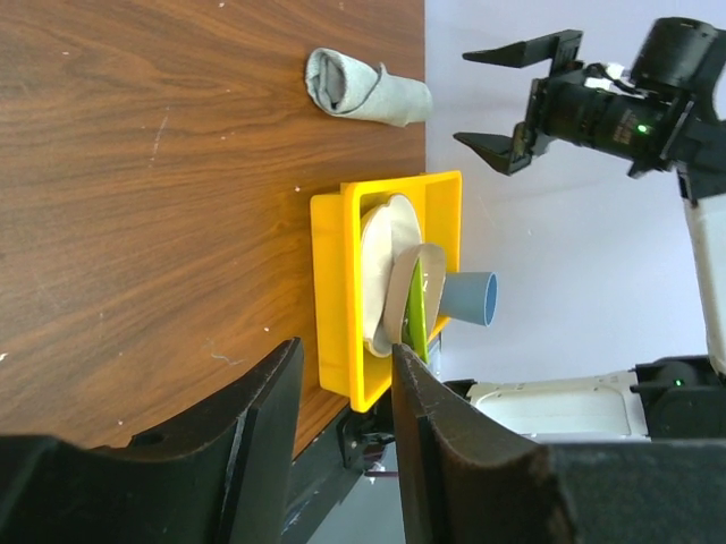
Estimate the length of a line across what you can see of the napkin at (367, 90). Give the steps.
Actual span ≈ 5.4 cm
Opposite edges: (359, 119), (374, 69)
Span in pixels = √((374 − 359)² + (119 − 69)²) = 52 px
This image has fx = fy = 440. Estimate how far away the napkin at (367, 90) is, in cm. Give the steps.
Depth = focal length × actual span ÷ span in pixels = 440 × 5.4 ÷ 52 = 45.7 cm
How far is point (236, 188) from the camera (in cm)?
36.5
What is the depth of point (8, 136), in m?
0.220
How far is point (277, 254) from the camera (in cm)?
42.1
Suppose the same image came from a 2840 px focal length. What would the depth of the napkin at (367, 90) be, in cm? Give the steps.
Depth = focal length × actual span ÷ span in pixels = 2840 × 5.4 ÷ 52 = 294.9 cm
